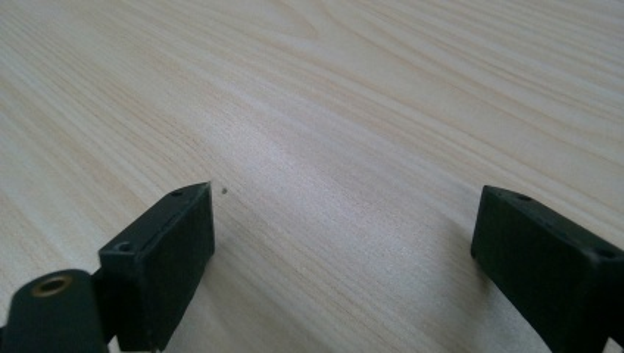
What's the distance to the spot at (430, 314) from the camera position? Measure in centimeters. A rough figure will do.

Approximately 9 centimeters

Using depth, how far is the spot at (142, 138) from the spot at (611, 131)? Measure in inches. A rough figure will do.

Approximately 7 inches

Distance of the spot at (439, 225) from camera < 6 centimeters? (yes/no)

No

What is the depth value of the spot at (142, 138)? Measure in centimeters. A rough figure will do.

Approximately 12 centimeters

